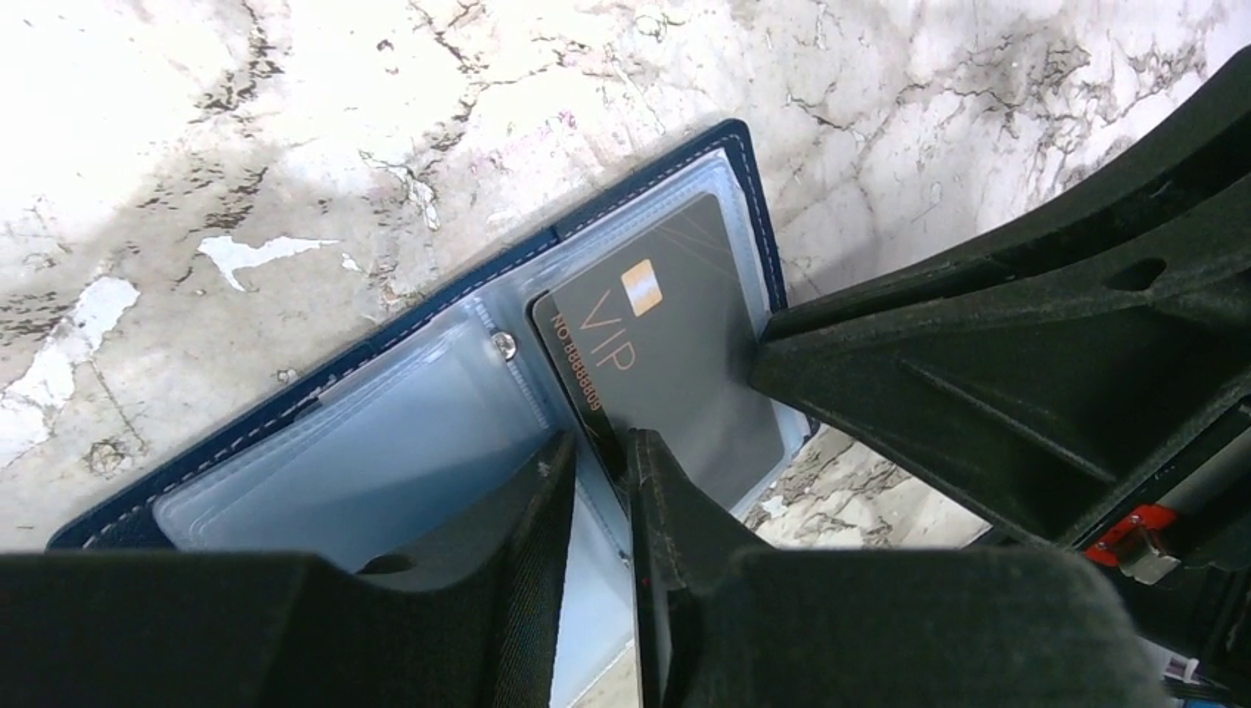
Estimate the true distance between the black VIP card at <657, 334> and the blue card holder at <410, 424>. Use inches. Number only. 2.4
